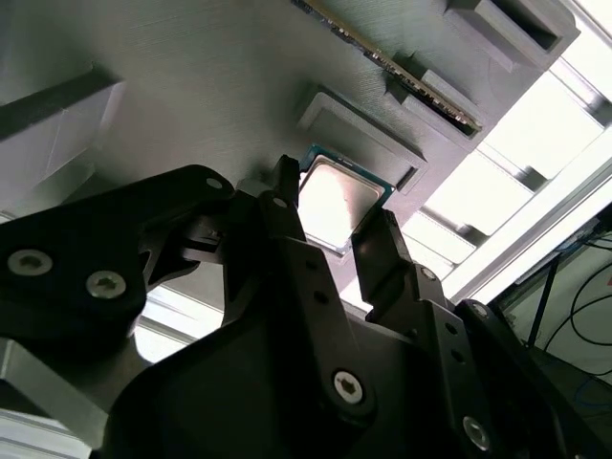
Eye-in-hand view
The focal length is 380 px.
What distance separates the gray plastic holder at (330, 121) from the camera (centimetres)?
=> 15.2
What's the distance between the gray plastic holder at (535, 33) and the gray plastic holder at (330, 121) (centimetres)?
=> 7.6
